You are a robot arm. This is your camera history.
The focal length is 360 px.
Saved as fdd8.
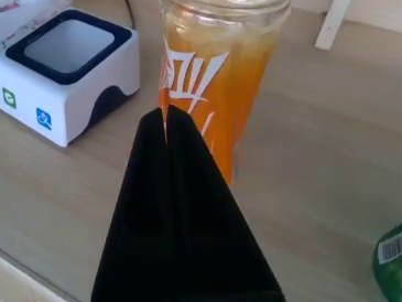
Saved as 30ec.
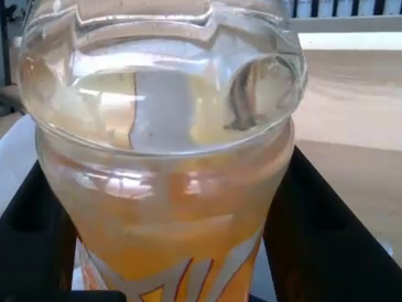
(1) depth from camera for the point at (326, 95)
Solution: 21.9 in
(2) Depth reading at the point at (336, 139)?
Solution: 22.7 in
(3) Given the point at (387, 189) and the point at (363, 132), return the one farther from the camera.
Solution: the point at (363, 132)
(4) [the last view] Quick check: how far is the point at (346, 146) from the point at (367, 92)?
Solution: 3.3 in
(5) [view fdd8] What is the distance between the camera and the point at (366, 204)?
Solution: 12.3 in
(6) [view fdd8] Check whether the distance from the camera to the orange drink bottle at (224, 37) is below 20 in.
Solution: yes
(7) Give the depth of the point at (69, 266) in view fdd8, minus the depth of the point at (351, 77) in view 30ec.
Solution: -11.8 in
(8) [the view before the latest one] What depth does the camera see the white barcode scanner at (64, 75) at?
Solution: 10.7 in
